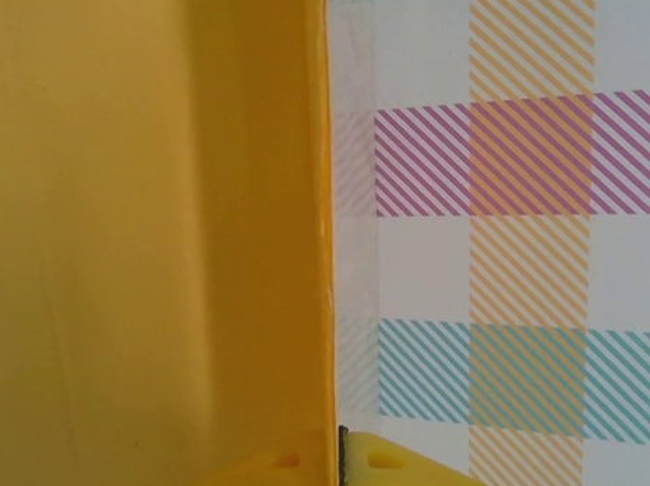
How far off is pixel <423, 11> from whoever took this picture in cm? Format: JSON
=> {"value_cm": 43.2}
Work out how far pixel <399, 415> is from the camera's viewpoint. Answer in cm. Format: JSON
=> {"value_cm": 47.4}
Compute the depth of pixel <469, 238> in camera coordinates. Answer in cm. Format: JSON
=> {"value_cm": 43.8}
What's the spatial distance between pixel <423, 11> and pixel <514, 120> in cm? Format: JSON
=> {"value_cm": 11.2}
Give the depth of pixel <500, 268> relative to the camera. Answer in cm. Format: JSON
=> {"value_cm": 43.2}
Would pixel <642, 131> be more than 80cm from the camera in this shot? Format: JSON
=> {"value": false}
